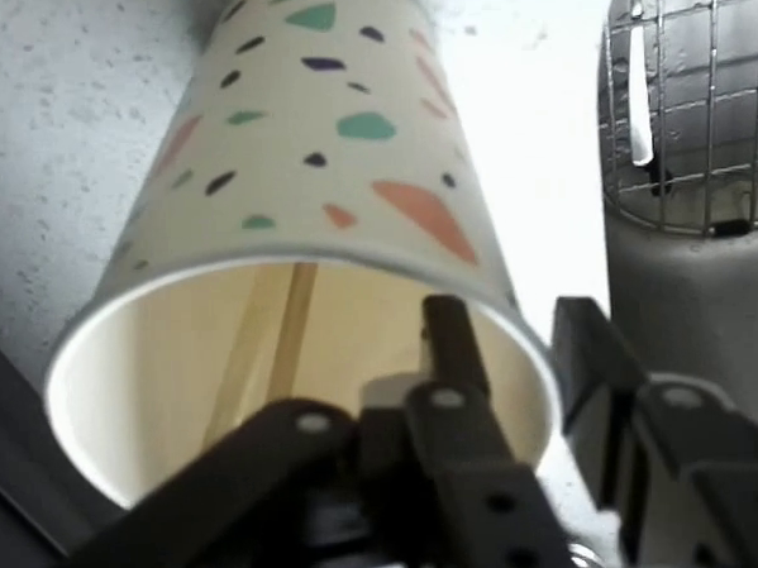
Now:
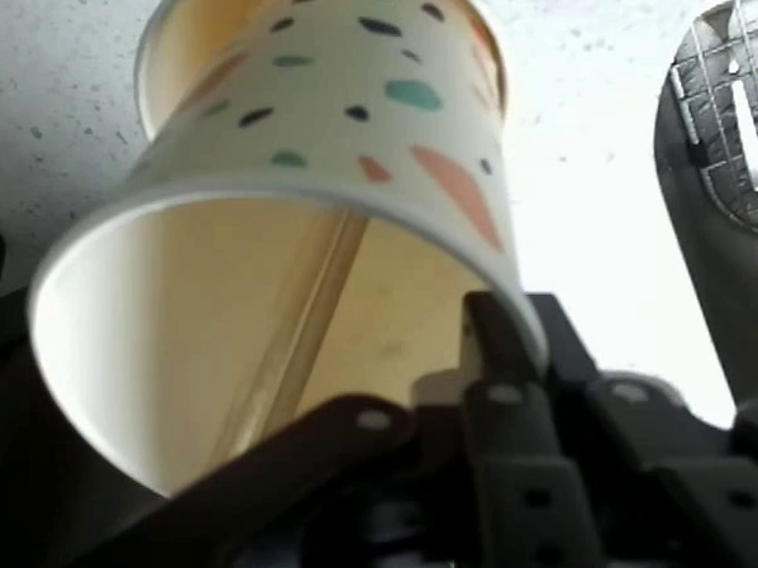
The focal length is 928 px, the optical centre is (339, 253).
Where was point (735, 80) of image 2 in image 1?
[636, 26]
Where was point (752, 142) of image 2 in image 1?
[640, 105]
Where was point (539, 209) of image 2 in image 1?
hidden
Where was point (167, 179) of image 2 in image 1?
moved
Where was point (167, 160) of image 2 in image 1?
moved
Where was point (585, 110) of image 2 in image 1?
out of view
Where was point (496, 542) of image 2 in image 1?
on the gripper
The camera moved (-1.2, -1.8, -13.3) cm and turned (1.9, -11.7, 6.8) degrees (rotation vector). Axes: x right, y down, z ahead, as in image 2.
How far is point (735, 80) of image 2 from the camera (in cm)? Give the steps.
In image 1: (636, 26)
Lens distortion: small
Without the rotation = (636, 26) rotated by (-1.9, 11.7, -6.8) degrees = (828, -8)
Shift in x = 828 − 735 = 93 px
Pixels from centre = 828 − 339 = 489 px
Depth = (focal length × move right − pixels from centre × move ahead) / shift = (928 × (-1.2) − 489 × (-13.3)) / 93 = (-1113.6 − (-6503.7)) / 93 = 5390.1 / 93 = 58.0 cm
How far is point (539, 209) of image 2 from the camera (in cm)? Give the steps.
In image 1: hidden, so can't triangulate
Depth by eye ≈ 36.9 cm
